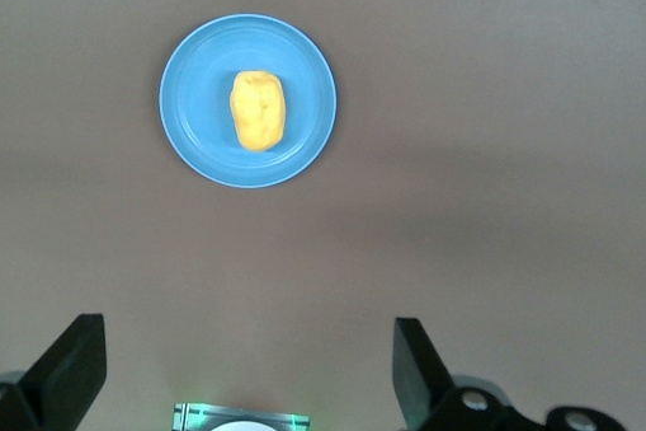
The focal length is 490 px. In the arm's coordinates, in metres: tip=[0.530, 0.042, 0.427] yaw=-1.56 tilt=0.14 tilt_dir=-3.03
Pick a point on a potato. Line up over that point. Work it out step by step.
Potato: pixel (255, 99)
Going straight down, the gripper lands at: (267, 115)
Gap right in the picture ≈ -0.013 m
Gap up in the picture ≈ 0.017 m
Picture right, in the arm's axes = (cos(yaw), sin(yaw)) = (cos(-1.56), sin(-1.56)) = (0.011, -1.000)
Picture up, in the arm's axes = (-sin(yaw), cos(yaw)) = (1.000, 0.011)
Move = gap right × picture right + gap up × picture up = -0.013 × (0.011, -1.000) + 0.017 × (1.000, 0.011) = (0.017, 0.013) m
Target = tip + move = (0.530, 0.042) + (0.017, 0.013) = (0.547, 0.055) m
Length of the move = √(0.017² + 0.013²) = 0.021 m
Lined up before the move (within 0.02 m)? 0.021 ≥ 0.02, so no
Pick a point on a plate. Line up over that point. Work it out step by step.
Plate: pixel (239, 42)
Going straight down, the gripper lands at: (267, 115)
Gap right in the picture ≈ -0.031 m
Gap up in the picture ≈ 0.076 m
Picture right, in the arm's axes = (cos(yaw), sin(yaw)) = (cos(-1.56), sin(-1.56)) = (0.011, -1.000)
Picture up, in the arm's axes = (-sin(yaw), cos(yaw)) = (1.000, 0.011)
Move = gap right × picture right + gap up × picture up = -0.031 × (0.011, -1.000) + 0.076 × (1.000, 0.011) = (0.076, 0.032) m
Target = tip + move = (0.530, 0.042) + (0.076, 0.032) = (0.606, 0.074) m
Length of the move = √(0.076² + 0.032²) = 0.082 m
Lined up before the move (within 0.02 m)? 0.082 ≥ 0.02, so no
